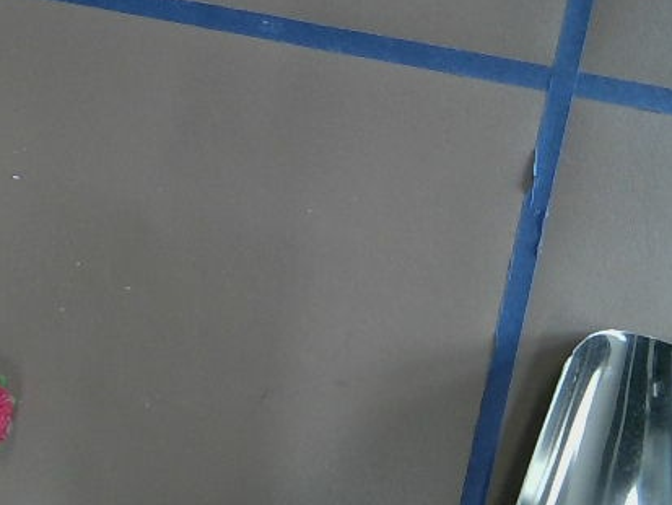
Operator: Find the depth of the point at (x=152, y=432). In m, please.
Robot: 0.313
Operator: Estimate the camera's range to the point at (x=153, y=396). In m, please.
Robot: 0.312
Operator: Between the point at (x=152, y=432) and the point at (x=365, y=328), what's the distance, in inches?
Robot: 3.9
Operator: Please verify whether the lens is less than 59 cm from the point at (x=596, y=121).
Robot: Yes
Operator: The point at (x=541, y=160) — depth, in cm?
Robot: 31.2
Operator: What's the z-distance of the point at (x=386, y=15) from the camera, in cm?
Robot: 30.8
